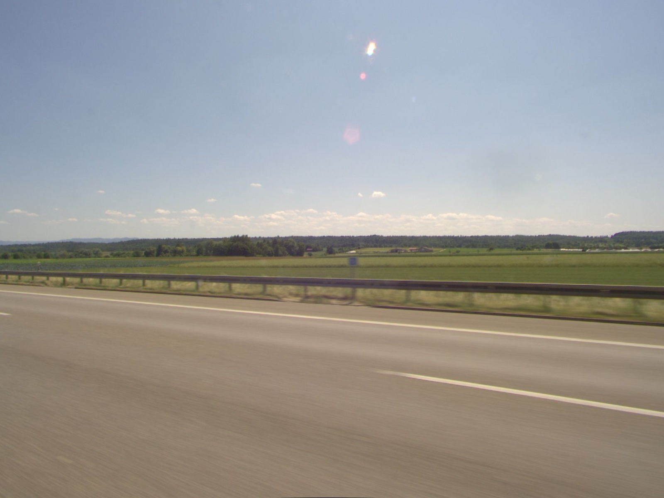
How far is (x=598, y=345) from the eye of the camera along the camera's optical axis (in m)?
7.30

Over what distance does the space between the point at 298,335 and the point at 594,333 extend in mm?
6193

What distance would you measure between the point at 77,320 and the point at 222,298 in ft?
20.8

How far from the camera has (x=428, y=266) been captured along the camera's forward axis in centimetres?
6858

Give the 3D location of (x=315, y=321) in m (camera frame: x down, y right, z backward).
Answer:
(1.73, -0.41, -10.09)

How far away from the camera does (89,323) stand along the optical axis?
9.63 metres

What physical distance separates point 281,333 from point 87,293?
1387 centimetres

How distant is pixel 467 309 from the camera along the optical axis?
37.6ft

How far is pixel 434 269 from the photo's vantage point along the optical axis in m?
58.7

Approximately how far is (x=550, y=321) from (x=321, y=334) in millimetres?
5859

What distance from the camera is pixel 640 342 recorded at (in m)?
7.61

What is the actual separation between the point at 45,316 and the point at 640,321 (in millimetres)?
14972

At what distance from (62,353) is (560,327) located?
32.4 ft

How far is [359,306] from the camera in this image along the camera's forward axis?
1331 centimetres

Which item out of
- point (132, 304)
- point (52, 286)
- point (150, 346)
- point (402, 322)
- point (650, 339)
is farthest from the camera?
point (52, 286)

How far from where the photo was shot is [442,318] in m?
10.7

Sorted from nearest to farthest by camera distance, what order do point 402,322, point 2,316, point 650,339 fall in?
point 650,339, point 402,322, point 2,316

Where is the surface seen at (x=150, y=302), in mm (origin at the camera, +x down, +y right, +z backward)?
(1851, -6533, -14552)

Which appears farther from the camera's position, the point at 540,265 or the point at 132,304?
the point at 540,265

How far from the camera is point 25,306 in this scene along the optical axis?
1335 cm

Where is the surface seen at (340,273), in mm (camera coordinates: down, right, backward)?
(3169, 1093, -55318)

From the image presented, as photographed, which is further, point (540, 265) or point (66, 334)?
point (540, 265)

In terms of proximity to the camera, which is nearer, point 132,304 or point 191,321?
point 191,321
